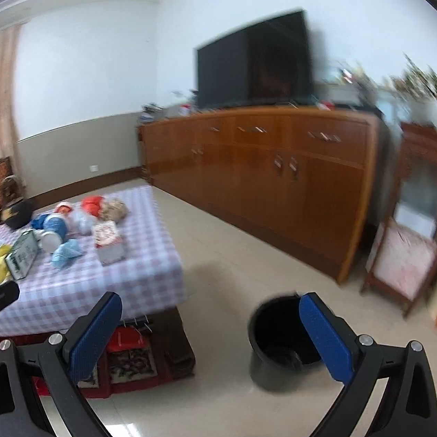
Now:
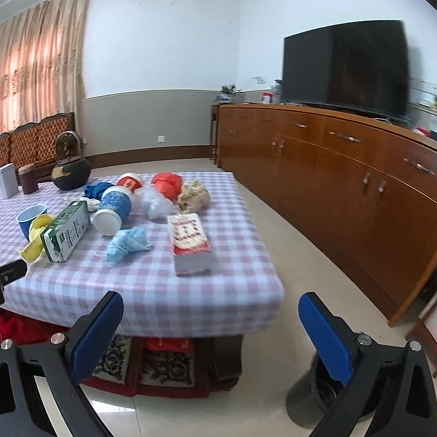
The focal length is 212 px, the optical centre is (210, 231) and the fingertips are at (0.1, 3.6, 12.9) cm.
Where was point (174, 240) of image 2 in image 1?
[96, 241]
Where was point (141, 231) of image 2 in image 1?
[75, 242]
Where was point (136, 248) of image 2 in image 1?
[73, 254]
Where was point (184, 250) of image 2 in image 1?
[102, 246]
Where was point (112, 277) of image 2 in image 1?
[59, 277]
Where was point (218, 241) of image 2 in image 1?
[133, 237]
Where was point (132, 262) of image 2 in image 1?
[72, 265]
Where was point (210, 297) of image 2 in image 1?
[126, 274]
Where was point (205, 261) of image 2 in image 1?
[119, 250]
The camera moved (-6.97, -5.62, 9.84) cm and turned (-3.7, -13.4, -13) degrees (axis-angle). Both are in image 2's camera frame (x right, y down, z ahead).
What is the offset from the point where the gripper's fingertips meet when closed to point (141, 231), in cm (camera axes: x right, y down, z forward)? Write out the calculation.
Match in image 1: (75, 242)
Lens distortion: too large to triangulate
Depth by eye ≈ 32.1 cm
Right of the camera ≈ -10.9 cm
Down from the camera ≈ 0.0 cm
Offset = (right, down, depth) - fingertips = (-10.9, 0.0, 32.1) - (0.1, 3.6, 12.9) = (-11.0, -3.6, 19.2) cm
Would closing now pinch that exact spot? no
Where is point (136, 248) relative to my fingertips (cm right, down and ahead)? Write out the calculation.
Match in image 1: (73, 254)
Lens distortion: too large to triangulate
Depth by eye ≈ 30.8 cm
Right of the camera ≈ -11.3 cm
Down from the camera ≈ 2.5 cm
Offset = (right, down, depth) - fingertips = (-11.3, 2.5, 30.8) - (0.1, 3.6, 12.9) = (-11.4, -1.1, 17.9) cm
Would closing now pinch that exact spot? no
